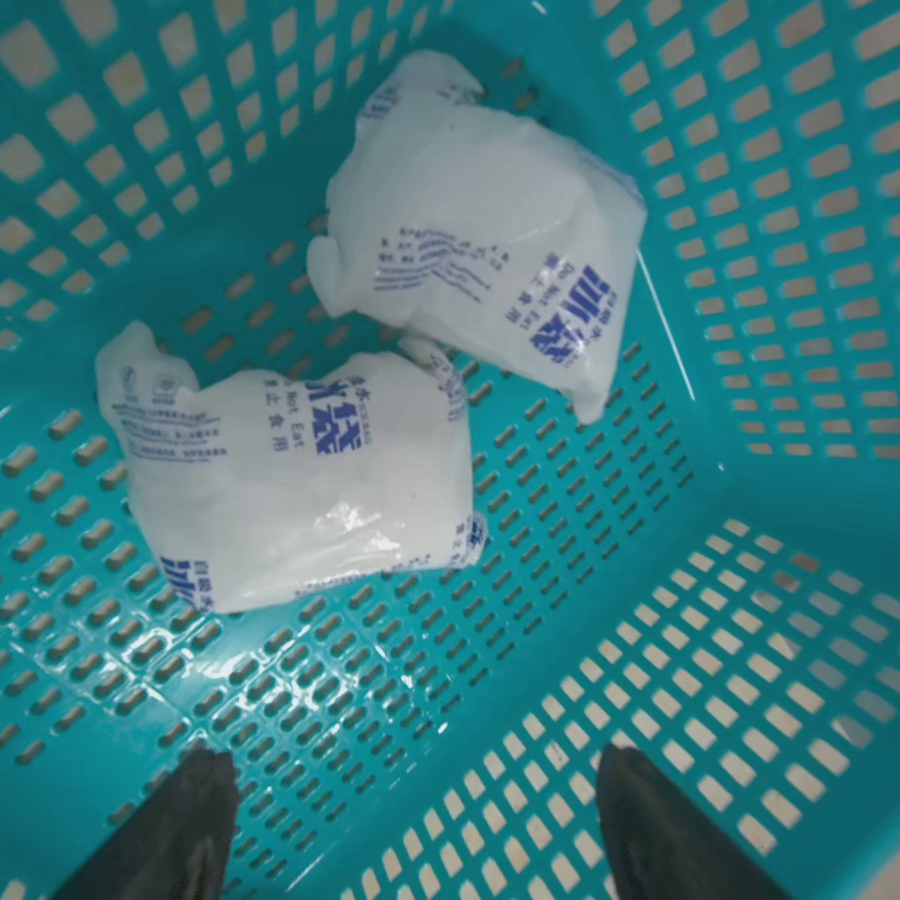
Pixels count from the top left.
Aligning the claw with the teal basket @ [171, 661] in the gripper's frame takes 0.08 m to the left and 0.04 m down.
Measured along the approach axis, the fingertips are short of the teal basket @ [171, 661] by 0.06 m.
